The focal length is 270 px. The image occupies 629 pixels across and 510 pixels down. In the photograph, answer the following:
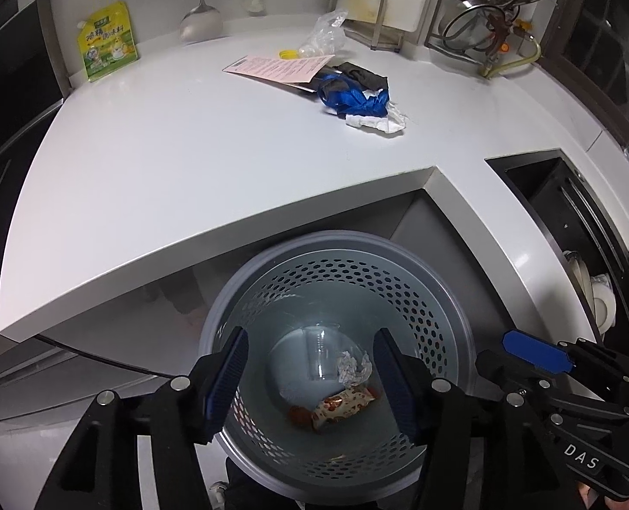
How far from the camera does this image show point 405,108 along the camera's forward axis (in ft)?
1.00

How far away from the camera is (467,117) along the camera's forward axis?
33.2 centimetres

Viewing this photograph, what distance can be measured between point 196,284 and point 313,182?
6.37 inches

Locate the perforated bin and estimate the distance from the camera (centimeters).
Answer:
(425, 287), 27.2 centimeters

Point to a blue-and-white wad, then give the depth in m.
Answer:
(361,104), 0.241 m

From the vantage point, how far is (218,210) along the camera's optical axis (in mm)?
188

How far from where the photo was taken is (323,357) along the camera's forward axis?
438 millimetres

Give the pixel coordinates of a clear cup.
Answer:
(322, 357)

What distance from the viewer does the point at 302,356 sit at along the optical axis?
439 millimetres

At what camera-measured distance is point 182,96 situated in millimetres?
274

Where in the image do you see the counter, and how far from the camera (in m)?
(180, 170), 0.206 m

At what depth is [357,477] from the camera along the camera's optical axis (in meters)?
0.19

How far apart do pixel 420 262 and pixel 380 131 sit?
14.7 cm

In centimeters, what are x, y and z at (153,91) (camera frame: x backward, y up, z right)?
(-28.7, 24.5, -23.5)

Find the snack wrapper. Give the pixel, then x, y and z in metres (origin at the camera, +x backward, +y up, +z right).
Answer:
(344, 403), at (-0.384, -0.239, 0.049)

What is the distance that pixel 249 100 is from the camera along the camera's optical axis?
27.2 centimetres

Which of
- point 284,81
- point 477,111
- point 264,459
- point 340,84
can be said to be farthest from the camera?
point 477,111

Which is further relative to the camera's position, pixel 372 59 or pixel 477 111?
pixel 372 59

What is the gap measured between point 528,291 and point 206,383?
0.26 m

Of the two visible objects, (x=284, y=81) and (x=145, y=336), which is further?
(x=145, y=336)

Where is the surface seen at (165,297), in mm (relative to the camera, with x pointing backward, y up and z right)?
(-256, -45, -162)

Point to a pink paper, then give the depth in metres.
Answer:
(283, 67), 0.289 metres

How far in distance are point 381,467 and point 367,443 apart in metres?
0.09
